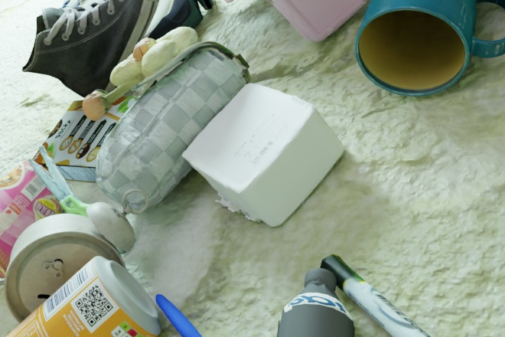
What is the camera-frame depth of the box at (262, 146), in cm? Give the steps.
Edges: (314, 107), (222, 204)
True span across the line of sight ≈ 11.2 cm
Apparent span = √((314 − 222)² + (204 − 107)²) = 134 px
Focal length ≈ 700 px
Depth = focal length × true span / apparent span = 700 × 11.2 / 134 = 58.5 cm
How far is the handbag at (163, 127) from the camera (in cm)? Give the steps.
Edges: (220, 43), (115, 203)
True span across the line of sight ≈ 18.1 cm
Apparent span = √((220 − 115)² + (203 − 43)²) = 191 px
Depth = focal length × true span / apparent span = 700 × 18.1 / 191 = 66.3 cm
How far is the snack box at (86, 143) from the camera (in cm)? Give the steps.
Edges: (126, 96), (81, 181)
True span across the line of sight ≈ 11.1 cm
Apparent span = √((126 − 81)² + (181 − 96)²) = 96 px
Depth = focal length × true span / apparent span = 700 × 11.1 / 96 = 80.9 cm
